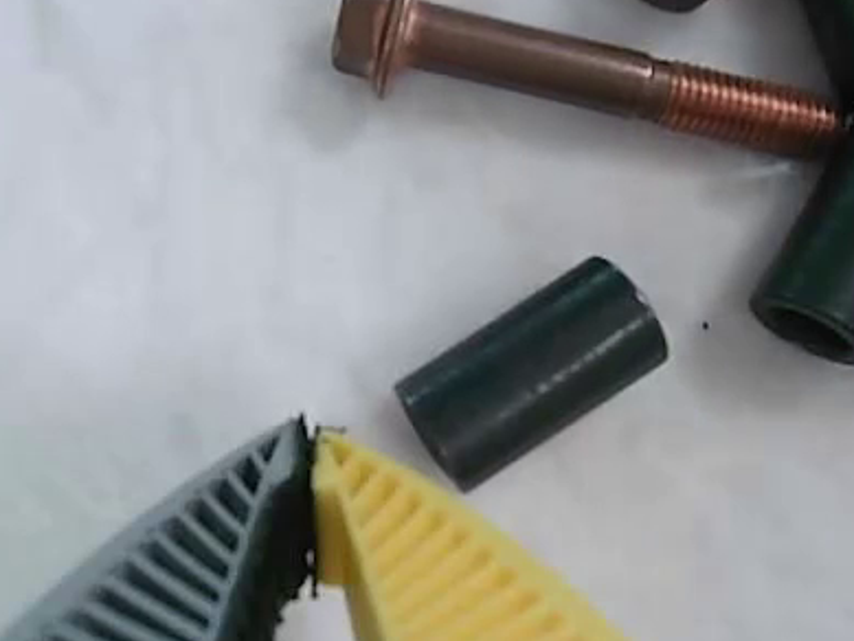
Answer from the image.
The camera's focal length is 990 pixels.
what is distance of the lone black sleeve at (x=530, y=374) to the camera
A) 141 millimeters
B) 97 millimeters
A)
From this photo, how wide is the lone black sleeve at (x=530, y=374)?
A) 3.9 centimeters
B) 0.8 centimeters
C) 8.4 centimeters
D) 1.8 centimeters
D)
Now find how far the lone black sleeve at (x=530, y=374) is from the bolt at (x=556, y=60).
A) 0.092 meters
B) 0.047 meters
B)
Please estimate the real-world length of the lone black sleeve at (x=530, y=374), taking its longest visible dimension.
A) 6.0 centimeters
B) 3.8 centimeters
B)
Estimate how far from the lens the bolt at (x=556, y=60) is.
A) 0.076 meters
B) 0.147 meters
B)
